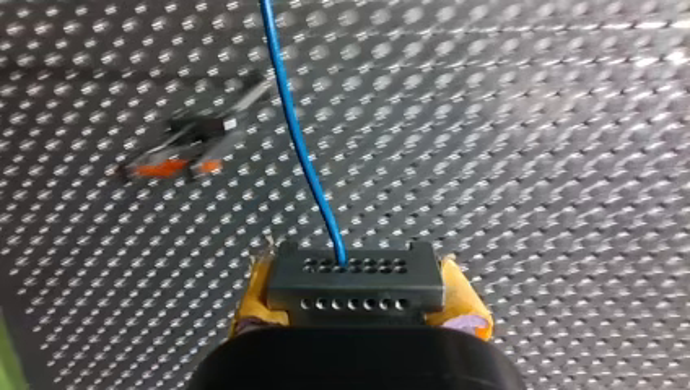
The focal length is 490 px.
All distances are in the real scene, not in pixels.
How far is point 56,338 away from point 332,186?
0.970 ft

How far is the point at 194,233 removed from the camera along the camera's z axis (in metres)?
0.38

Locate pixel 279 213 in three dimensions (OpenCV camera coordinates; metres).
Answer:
(-0.051, 0.004, 0.368)

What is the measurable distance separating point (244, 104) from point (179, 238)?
0.501 ft

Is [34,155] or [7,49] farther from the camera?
[34,155]

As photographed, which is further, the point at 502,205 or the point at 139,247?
the point at 139,247

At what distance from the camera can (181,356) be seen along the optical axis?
0.44 metres

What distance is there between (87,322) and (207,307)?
11.4 centimetres

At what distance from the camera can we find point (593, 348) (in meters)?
0.40

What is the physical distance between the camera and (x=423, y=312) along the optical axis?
0.380 ft

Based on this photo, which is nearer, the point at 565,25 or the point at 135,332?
the point at 565,25

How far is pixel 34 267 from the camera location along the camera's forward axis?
40.6cm

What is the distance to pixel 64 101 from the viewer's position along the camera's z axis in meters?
0.34

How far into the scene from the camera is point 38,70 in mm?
334

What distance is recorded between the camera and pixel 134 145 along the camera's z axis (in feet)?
1.17

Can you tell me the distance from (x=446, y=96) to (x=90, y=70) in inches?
9.41

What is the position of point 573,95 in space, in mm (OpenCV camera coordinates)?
(144, -73, 314)
